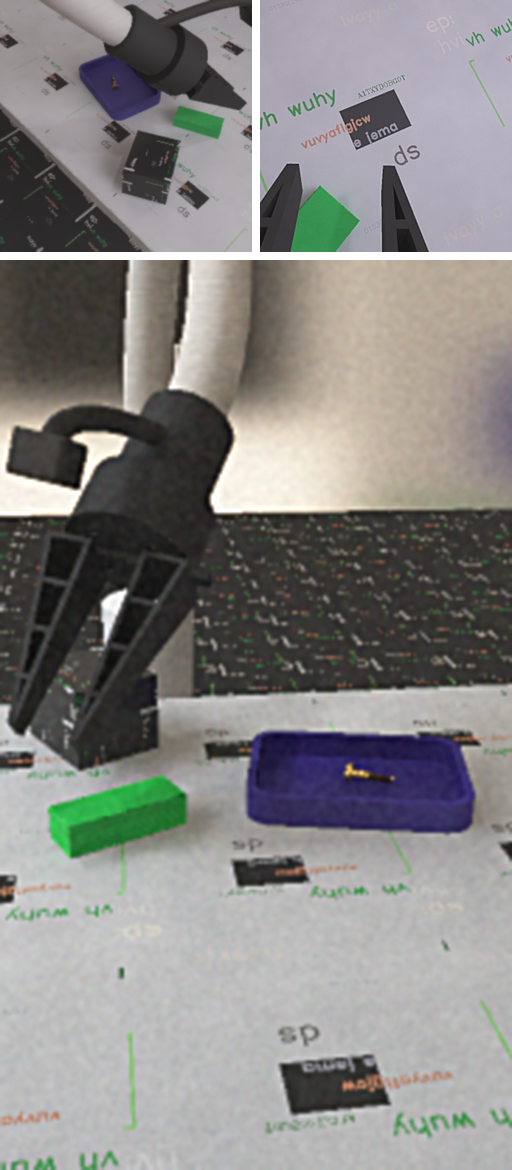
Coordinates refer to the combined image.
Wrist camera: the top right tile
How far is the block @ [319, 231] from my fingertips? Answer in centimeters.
6 cm.
